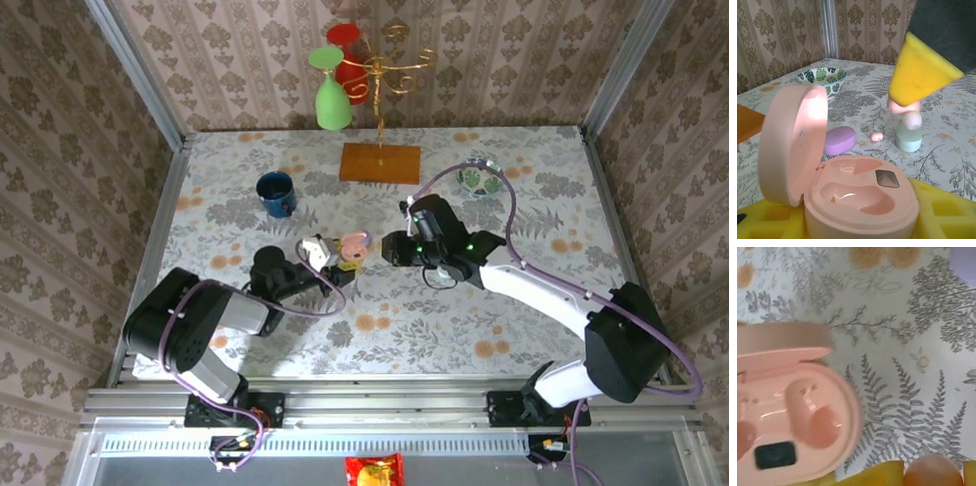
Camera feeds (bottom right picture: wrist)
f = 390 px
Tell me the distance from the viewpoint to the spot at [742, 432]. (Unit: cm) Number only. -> 15.0
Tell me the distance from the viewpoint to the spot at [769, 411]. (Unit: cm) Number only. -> 14.2
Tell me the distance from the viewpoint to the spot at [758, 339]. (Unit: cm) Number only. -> 10.9
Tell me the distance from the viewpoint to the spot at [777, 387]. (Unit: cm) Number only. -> 14.2
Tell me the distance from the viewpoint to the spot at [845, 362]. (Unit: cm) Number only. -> 32.6
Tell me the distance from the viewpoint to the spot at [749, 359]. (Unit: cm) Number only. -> 13.9
